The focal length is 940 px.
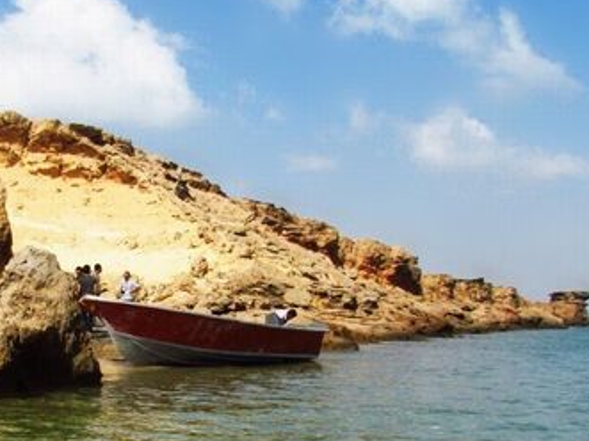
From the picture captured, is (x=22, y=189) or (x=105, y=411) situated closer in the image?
(x=105, y=411)

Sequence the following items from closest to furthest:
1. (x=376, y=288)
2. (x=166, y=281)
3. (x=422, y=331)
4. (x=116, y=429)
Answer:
(x=116, y=429) < (x=166, y=281) < (x=422, y=331) < (x=376, y=288)

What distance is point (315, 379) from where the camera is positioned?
60.1 ft

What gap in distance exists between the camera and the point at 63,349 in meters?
13.1

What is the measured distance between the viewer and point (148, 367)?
1921 centimetres

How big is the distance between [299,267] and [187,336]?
78.4 ft

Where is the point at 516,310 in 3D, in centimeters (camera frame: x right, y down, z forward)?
(1680, 689, 7438)

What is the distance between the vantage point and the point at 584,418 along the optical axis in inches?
538

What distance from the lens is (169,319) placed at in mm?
18972

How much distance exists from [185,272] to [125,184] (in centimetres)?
1297

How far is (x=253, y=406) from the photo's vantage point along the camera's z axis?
1327 centimetres

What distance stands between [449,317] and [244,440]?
4549 cm

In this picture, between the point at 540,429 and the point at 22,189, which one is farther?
the point at 22,189

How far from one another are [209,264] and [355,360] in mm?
13177

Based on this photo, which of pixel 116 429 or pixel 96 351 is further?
pixel 96 351

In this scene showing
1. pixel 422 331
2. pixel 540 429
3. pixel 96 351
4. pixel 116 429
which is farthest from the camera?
pixel 422 331

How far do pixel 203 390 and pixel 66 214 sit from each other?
100ft

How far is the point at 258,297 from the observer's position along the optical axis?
32239 millimetres

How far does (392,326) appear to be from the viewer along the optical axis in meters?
40.0

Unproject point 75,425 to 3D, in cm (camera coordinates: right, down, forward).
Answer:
(-241, 227, 1013)

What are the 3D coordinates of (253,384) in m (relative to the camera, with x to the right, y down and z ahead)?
(-0.73, 2.92, 16.68)

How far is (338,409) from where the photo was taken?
13122 millimetres

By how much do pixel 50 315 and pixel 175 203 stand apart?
34.3m
